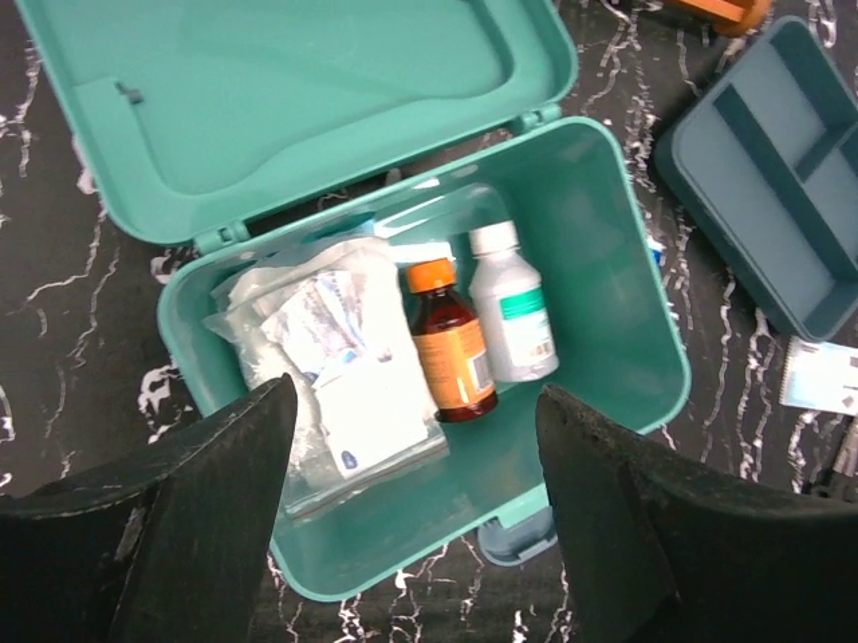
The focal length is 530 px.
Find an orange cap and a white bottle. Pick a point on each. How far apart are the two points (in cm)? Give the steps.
Orange cap: pixel (431, 275), depth ≈ 31.5 cm
White bottle: pixel (504, 288), depth ≈ 32.3 cm
Gap in the image plane ≈ 4.6 cm
Depth gap = 32.3 − 31.5 = 0.8 cm
Straight-line distance = √(gap in the image plane² + depth gap²) = √(4.6² + 0.8²) = 4.7 cm
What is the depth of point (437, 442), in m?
0.285
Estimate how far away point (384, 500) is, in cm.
28.5
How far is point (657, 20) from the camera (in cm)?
38.3
